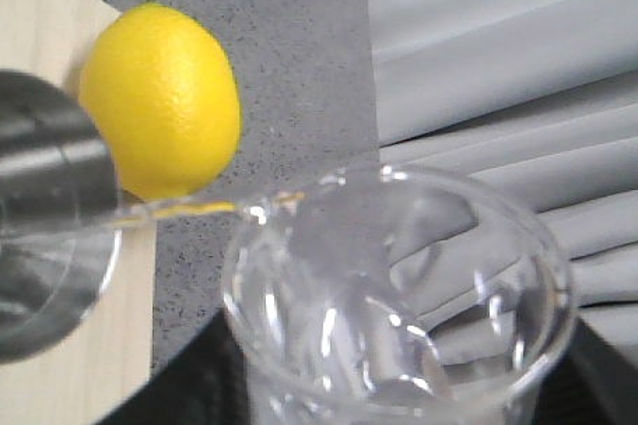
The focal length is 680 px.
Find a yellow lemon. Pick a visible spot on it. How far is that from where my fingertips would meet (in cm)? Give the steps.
Where the fingertips would meet: at (400, 344), depth ≈ 11.7 cm
Yellow lemon: at (161, 105), depth ≈ 27.5 cm
Ahead = object depth - fingertip depth = 27.5 - 11.7 = 15.8 cm
Right of the fingertips ≈ -9.5 cm
Down from the fingertips ≈ -5.3 cm
Straight-line distance = √(ahead² + right² + down²) = √(15.8² + (-9.5)² + (-5.3)²) = 19.2 cm
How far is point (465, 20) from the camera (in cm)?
70.2
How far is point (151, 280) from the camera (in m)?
0.323
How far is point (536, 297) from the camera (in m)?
0.110
